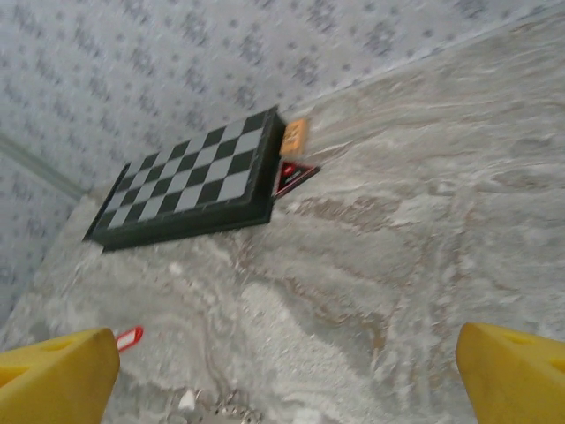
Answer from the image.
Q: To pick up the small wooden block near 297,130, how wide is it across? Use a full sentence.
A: The small wooden block near 297,130 is approximately 3.3 centimeters in width.
